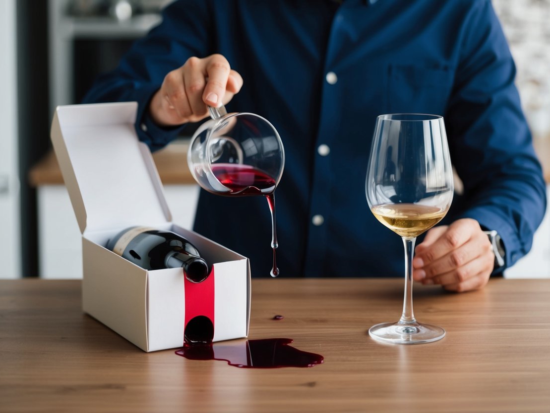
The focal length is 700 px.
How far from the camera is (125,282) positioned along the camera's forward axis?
0.90 meters

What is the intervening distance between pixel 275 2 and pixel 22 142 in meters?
1.36

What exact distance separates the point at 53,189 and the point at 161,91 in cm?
124

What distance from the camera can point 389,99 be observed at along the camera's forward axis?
1.46 m

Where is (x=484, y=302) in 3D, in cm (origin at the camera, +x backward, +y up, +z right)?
(-106, -14, 32)

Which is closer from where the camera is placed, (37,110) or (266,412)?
(266,412)

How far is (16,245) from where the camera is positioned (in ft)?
8.02

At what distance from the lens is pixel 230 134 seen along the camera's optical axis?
103 cm

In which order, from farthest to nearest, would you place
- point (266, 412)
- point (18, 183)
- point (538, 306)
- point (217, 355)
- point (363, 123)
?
1. point (18, 183)
2. point (363, 123)
3. point (538, 306)
4. point (217, 355)
5. point (266, 412)

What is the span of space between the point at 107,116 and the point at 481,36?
794mm

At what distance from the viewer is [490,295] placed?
1.09m

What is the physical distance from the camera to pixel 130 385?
75 cm

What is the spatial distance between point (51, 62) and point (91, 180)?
166 centimetres

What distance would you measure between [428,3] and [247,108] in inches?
17.3

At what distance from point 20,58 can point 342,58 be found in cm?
145

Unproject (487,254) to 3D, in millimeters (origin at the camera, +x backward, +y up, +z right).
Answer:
(-1126, -77, 342)

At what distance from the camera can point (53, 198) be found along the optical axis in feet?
7.50

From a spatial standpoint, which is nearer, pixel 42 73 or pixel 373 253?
pixel 373 253

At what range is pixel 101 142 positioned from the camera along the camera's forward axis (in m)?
1.11

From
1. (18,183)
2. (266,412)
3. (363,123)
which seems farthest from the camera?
(18,183)

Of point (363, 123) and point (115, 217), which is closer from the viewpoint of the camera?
point (115, 217)

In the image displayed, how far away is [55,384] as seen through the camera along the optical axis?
0.76m

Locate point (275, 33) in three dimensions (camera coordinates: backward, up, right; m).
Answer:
(-1.48, 0.36, 0.00)
